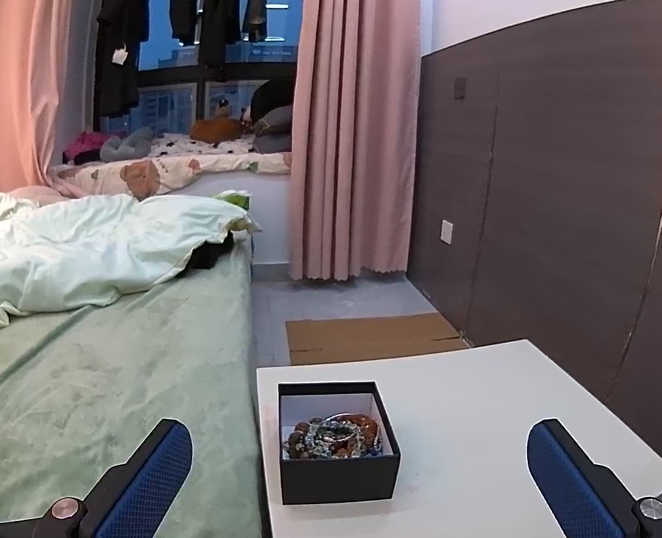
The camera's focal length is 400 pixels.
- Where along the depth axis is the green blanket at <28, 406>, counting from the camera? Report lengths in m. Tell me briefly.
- Around 0.40 meters.
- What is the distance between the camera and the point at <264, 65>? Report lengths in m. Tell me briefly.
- Close to 2.55 meters.
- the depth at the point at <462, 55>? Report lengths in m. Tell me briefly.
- Depth: 1.43 meters.
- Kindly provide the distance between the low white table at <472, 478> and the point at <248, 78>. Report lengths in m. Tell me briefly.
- Around 2.80 meters, point to point.
